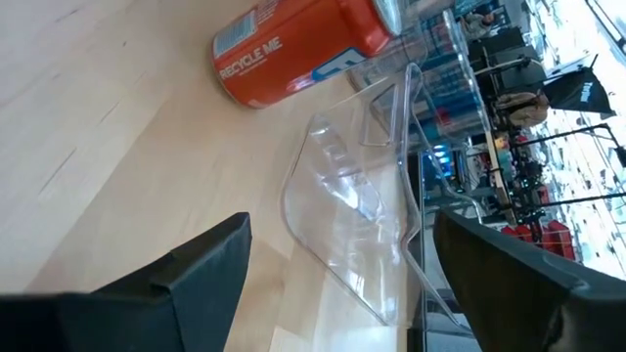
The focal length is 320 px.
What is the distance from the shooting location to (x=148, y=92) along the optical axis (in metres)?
0.183

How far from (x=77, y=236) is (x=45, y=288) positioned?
2.3 centimetres

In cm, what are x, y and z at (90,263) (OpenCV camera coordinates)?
(-9.7, 3.9, 14.0)

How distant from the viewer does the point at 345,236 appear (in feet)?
1.071

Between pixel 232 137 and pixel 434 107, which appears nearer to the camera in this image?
pixel 232 137

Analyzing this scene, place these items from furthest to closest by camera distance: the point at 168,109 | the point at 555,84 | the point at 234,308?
the point at 555,84 > the point at 168,109 > the point at 234,308

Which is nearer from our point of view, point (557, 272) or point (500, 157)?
point (557, 272)

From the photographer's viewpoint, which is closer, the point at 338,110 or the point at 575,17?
the point at 338,110

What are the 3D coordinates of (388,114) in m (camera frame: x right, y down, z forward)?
(0.061, -0.047, 0.243)

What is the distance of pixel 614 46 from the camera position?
345.8cm

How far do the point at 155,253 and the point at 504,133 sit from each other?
372.1cm

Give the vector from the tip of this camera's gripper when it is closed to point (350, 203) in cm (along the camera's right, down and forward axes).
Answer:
(3.5, 1.2, 24.2)

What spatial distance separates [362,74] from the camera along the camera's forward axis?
0.435 meters

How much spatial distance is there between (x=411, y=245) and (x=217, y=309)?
422 millimetres

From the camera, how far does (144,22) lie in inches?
7.54

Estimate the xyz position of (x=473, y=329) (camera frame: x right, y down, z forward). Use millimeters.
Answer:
(45, 42, 86)

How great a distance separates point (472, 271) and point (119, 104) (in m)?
0.178

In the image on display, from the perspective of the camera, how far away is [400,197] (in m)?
0.490

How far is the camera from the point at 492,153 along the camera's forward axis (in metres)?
3.093

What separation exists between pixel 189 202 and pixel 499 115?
12.225 feet

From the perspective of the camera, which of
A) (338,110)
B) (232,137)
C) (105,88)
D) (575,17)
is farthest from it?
(575,17)

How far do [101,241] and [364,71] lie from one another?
374mm

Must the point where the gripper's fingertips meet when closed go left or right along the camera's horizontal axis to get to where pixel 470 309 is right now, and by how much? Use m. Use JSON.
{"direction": "right", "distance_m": 0.034}

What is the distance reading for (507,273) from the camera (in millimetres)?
73

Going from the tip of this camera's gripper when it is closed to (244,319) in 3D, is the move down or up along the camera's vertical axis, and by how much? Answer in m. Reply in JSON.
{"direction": "down", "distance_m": 0.072}

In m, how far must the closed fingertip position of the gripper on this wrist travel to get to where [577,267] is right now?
0.063

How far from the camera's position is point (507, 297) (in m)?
0.073
